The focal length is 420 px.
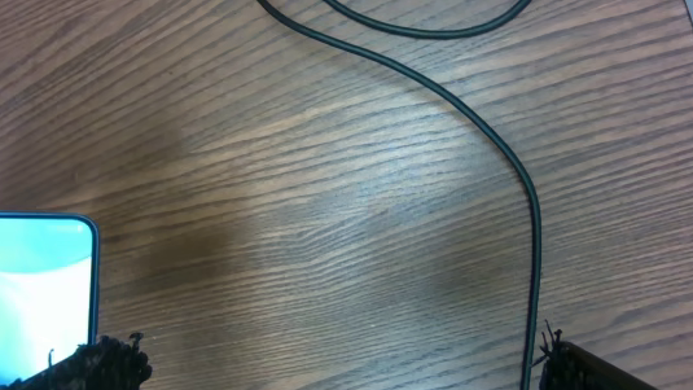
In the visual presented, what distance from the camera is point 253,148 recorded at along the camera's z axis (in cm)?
27.4

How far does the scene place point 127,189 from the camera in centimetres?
29.5

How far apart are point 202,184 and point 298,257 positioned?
8.2 cm

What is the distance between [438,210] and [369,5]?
0.130 meters

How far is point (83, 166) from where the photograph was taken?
30.2cm

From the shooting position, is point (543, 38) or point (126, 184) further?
point (126, 184)

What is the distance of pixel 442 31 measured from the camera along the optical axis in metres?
0.247

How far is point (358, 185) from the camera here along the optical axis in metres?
0.261

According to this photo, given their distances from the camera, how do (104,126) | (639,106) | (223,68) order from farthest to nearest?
1. (104,126)
2. (223,68)
3. (639,106)

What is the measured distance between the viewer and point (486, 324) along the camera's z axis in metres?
0.247

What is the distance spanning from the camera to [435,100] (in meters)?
0.250

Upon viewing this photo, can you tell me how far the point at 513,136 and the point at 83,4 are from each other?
12.00 inches

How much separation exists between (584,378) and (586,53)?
208 mm

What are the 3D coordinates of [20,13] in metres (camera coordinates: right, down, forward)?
(-0.241, -0.134, 0.310)

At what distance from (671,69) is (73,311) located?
0.306 metres

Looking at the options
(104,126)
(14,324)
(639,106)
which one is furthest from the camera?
(104,126)

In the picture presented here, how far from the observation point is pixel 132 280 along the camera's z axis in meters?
0.296

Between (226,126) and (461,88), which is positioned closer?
(461,88)

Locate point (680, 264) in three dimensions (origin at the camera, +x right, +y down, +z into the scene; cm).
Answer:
(18.1, 3.8, 22.5)

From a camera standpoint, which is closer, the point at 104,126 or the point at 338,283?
the point at 338,283

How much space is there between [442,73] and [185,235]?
0.197 m

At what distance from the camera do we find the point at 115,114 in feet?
0.968

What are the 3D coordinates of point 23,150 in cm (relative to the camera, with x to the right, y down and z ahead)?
(-24.3, -3.3, 31.3)
